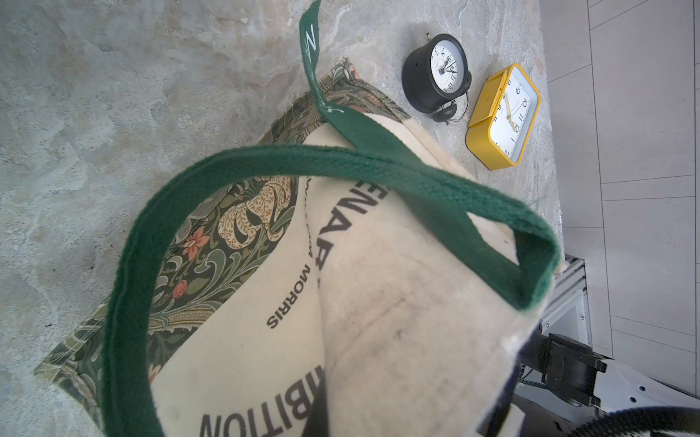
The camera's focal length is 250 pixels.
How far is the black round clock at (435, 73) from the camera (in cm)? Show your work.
True size ≈ 10.6 cm
Opposite edges: (407, 59), (466, 90)
Apparent size = sqrt((466 - 407)^2 + (90 - 59)^2) = 67 px
Depth = focal length * true size / apparent size = 250 * 10.6 / 67 = 39.6 cm
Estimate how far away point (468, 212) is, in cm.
7.8
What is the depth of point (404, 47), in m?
0.370
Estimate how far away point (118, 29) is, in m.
0.231
